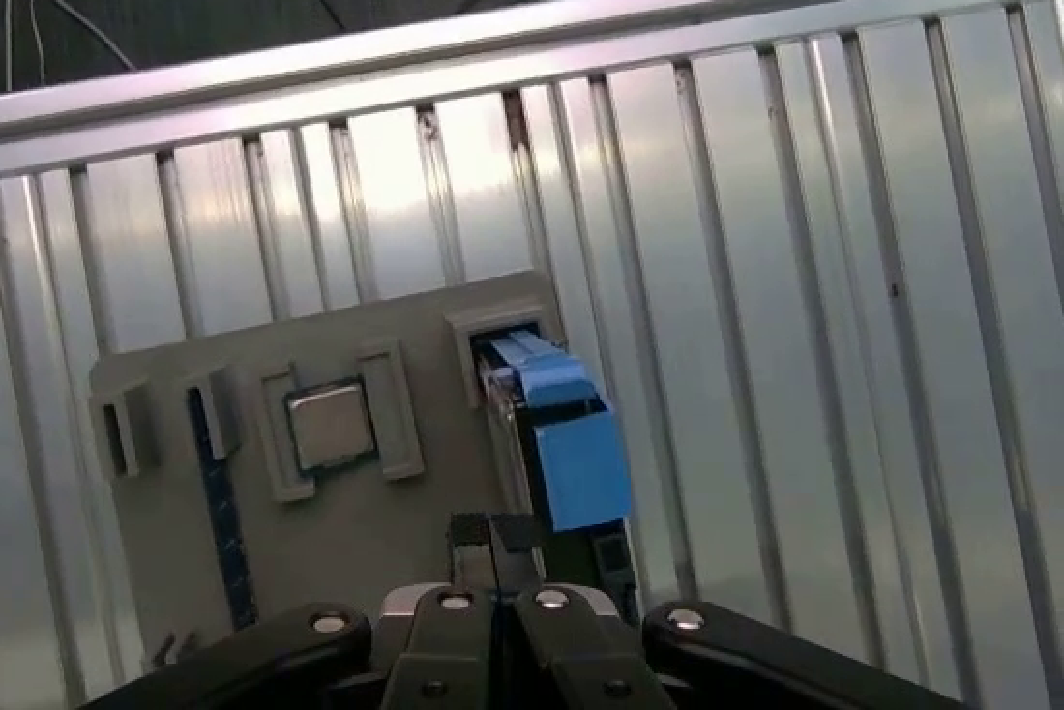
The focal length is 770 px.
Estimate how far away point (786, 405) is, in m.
0.35
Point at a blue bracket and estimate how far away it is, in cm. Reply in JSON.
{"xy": [575, 430], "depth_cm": 18.8}
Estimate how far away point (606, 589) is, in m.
0.19
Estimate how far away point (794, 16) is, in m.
0.35
